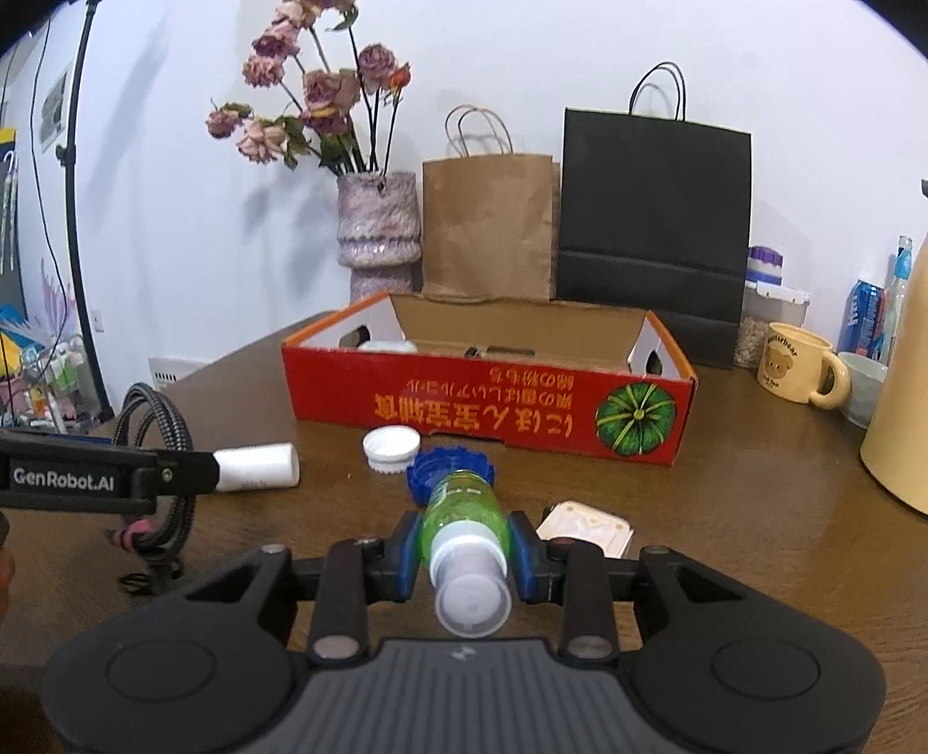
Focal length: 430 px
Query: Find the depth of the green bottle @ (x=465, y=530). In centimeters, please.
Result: About 11.5 cm.
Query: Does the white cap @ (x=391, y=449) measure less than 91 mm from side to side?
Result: Yes.
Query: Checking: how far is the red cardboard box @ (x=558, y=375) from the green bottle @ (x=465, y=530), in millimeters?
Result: About 192 mm.
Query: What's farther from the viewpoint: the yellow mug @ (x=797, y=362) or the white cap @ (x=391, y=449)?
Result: The yellow mug.
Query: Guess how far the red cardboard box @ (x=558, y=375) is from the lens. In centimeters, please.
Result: About 28.6 cm.
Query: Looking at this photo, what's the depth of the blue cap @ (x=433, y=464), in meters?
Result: About 0.260 m.
